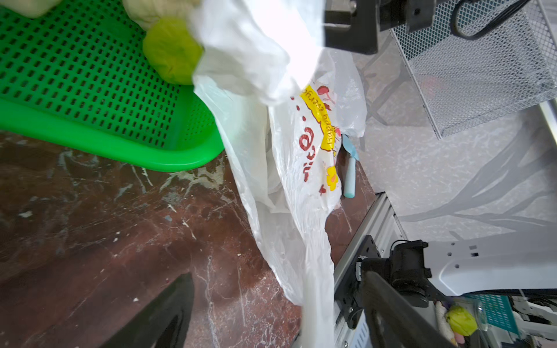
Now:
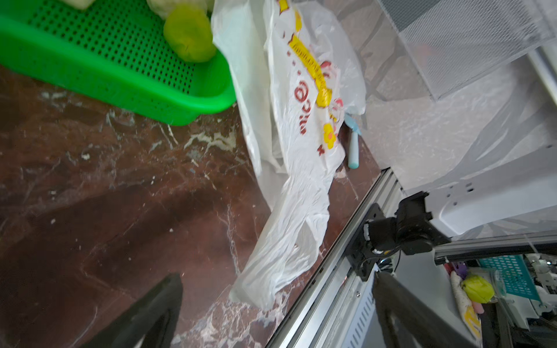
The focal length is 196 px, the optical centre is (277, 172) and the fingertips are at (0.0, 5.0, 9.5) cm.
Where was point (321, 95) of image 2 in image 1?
[326, 138]
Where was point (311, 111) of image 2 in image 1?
[315, 156]
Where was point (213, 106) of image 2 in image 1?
[193, 163]
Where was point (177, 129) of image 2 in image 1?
[153, 172]
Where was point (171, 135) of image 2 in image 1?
[144, 175]
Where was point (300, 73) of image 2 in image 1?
[305, 119]
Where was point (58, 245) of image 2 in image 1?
out of view
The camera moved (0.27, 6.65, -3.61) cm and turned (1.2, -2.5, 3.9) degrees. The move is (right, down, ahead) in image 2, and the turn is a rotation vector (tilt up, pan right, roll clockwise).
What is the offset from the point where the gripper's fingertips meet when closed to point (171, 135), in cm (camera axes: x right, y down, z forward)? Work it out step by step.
Match in image 1: (144, 175)
Lens distortion: small
With the camera's turn undone = (144, 175) rotated by (-1.2, 2.5, -3.9) degrees = (157, 187)
Disparity in y = 187 - 135 = 52 px
Pixels from centre = 187 - 172 = 15 px
Depth = (focal length * move down - pixels from centre * move ahead) / disparity = (196 * 6.65 - 15 * (-3.61)) / 52 = (1303.4 - (-54.15)) / 52 = 1357.55 / 52 = 26.1 cm
Right of the camera ~ -14.3 cm
Down from the camera ~ -4.6 cm
From the fingertips = (right, down, depth) - fingertips = (-14.3, -4.6, 26.1) - (0.0, 5.0, 9.5) = (-14.3, -9.6, 16.6) cm
Between the fingers? no
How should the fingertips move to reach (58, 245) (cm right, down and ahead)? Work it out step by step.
Match in image 1: out of view, so can't triangulate
Depth by eye ~ 17.6 cm
Right of the camera ~ -19.8 cm
Down from the camera ~ 6.1 cm
From the fingertips = (right, down, depth) - fingertips = (-19.8, 6.1, 17.6) - (0.0, 5.0, 9.5) = (-19.8, 1.1, 8.1) cm
Between the fingers? no
